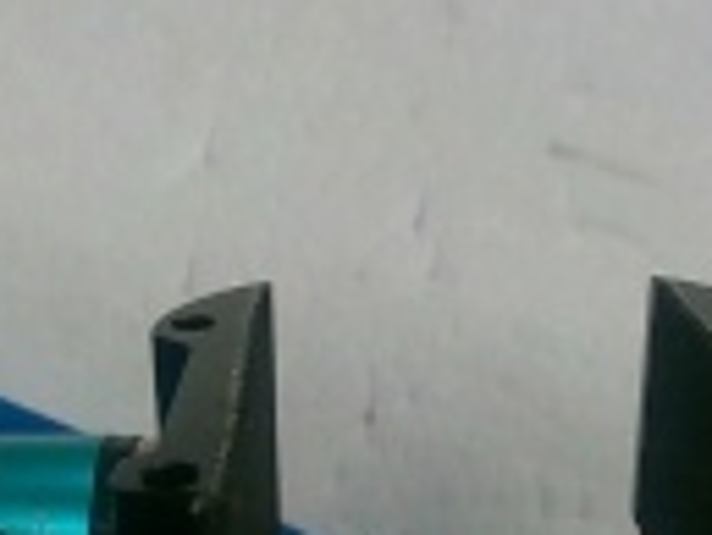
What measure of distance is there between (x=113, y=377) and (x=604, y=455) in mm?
55

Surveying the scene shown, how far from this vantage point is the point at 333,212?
14.8 centimetres

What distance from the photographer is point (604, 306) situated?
139 millimetres

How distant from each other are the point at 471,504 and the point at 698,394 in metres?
0.04

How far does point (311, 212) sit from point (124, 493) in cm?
7.7

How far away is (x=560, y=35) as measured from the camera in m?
0.16

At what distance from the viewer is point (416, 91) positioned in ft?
0.52

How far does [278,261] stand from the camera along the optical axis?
0.14 m

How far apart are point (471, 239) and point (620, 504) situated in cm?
3.7

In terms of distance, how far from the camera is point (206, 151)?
154 millimetres

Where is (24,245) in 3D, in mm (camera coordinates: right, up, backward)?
(-40, 2, -147)

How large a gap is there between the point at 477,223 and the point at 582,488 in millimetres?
36

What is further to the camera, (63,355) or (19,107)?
(19,107)

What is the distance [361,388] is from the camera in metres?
0.13

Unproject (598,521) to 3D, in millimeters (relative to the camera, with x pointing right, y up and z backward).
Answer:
(25, -27, -124)

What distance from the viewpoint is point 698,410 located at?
0.09 metres

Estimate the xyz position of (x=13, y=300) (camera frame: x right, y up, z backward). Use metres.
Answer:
(-0.041, -0.004, -0.142)

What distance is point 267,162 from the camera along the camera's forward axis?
153 millimetres

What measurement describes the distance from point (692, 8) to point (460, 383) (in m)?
0.07
